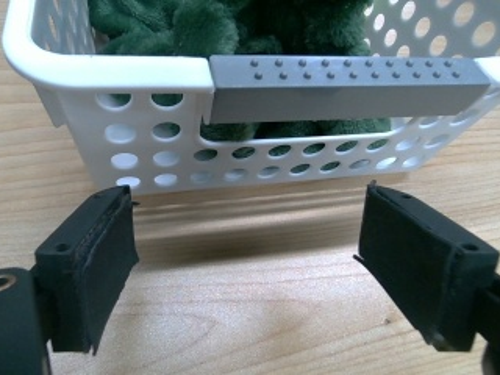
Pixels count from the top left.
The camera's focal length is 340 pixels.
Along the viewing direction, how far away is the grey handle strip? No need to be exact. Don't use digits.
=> three inches
